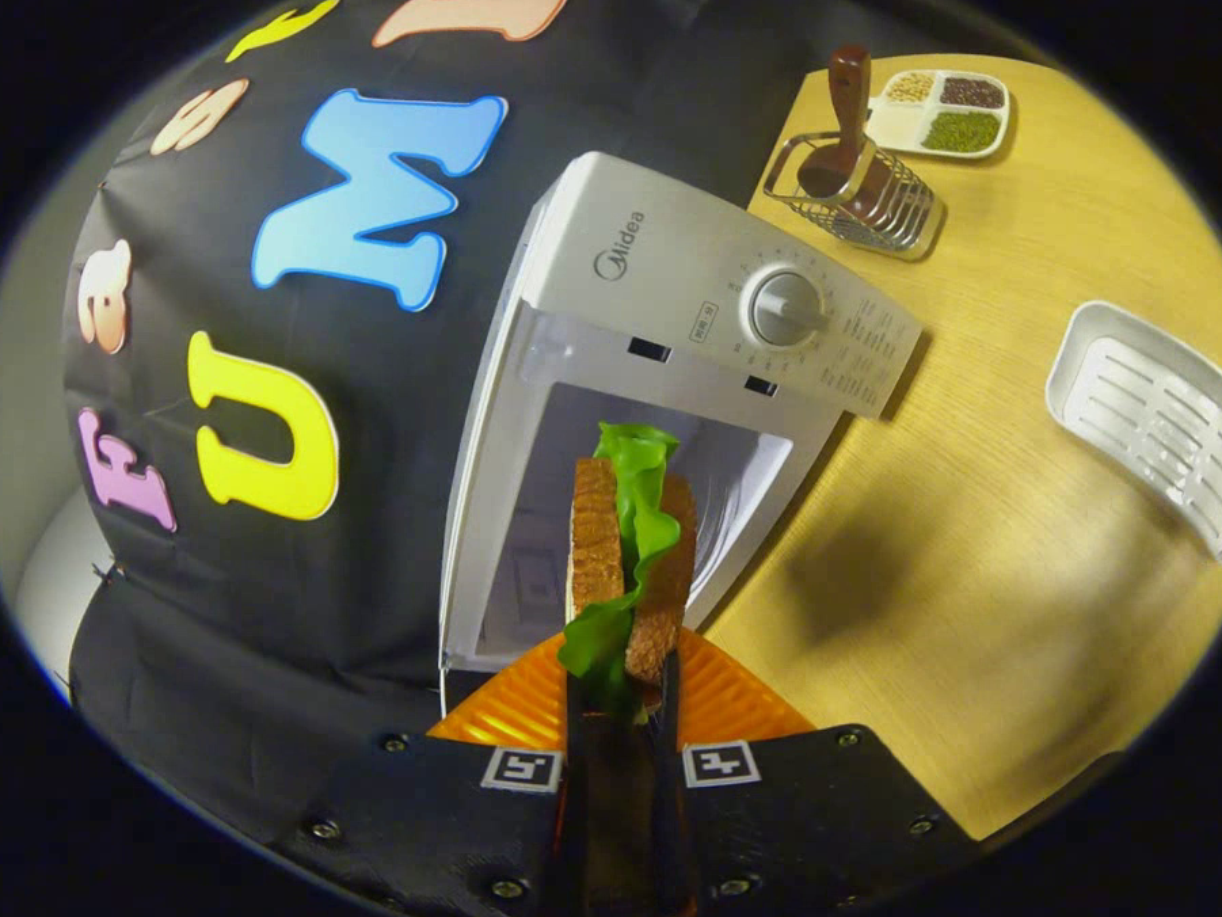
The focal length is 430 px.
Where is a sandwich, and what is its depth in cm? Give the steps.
Pixel: (631, 513)
Opposite edges: (567, 567), (691, 578)
Size in the image = √((691 − 567)² + (578 − 567)²) = 124 px
True size ≈ 3.7 cm
Distance from the camera = focal length × true size ÷ size in the image = 430 × 3.7 ÷ 124 = 12.8 cm
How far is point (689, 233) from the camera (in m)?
0.161
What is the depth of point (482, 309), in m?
0.510
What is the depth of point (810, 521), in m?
0.332
